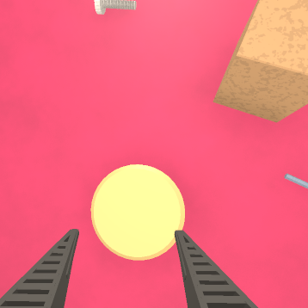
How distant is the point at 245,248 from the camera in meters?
0.211

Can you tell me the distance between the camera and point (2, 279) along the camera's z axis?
21.8 centimetres

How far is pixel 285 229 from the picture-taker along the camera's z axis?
0.212 m

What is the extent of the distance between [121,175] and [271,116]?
0.483ft

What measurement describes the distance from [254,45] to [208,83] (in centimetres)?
8.3

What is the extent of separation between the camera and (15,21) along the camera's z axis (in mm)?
266

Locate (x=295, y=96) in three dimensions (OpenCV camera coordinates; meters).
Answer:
(0.099, -0.039, 0.177)

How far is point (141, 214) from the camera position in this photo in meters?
0.187

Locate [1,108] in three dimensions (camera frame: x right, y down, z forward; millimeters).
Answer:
(-185, -53, 250)

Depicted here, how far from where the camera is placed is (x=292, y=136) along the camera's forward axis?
0.225 metres

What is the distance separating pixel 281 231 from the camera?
0.212 metres

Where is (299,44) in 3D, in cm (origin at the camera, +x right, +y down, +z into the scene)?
(8.7, -6.5, 15.4)

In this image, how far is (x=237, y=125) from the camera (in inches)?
9.05

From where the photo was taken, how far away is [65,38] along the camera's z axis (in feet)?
0.846
